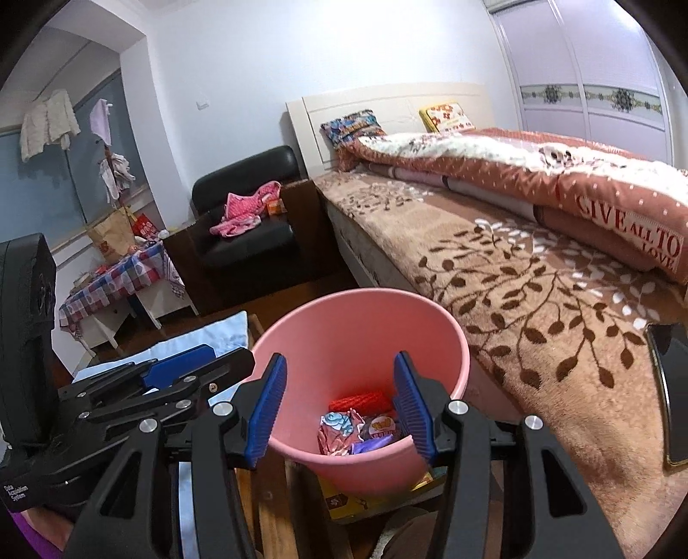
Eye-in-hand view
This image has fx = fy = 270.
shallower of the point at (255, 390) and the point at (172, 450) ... The point at (172, 450)
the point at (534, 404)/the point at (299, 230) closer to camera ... The point at (534, 404)
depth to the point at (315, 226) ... 1341 millimeters
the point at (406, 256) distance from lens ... 449 millimeters
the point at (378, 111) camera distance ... 1596 millimeters
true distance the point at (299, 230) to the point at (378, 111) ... 1148 millimeters
